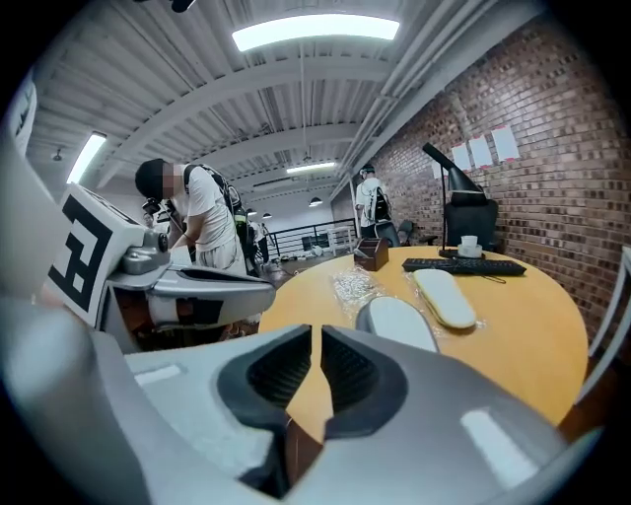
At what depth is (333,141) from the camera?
2.60 meters

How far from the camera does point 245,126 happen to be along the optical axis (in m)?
2.03

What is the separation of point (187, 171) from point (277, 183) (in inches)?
164.48

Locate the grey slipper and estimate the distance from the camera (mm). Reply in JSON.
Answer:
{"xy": [395, 320], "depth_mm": 228}

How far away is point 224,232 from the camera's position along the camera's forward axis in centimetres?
85.4

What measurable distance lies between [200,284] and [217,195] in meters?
0.96

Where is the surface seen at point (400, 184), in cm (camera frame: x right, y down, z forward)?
(150.3, -120.7, 234.5)

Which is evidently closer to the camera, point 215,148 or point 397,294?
point 397,294

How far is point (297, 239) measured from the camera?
4.70 meters

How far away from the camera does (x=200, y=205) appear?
704 millimetres

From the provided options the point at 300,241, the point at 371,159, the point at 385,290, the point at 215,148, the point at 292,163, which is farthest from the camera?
the point at 300,241

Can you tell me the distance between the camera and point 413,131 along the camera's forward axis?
1.61m

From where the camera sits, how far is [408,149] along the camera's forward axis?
6.093ft

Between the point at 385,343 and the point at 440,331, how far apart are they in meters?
0.25

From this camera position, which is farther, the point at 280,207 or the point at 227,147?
the point at 280,207

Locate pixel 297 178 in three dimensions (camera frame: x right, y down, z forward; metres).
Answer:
(-0.641, -2.345, 4.413)

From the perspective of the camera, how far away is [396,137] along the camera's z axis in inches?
79.36

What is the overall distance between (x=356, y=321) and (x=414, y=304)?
15.3 cm
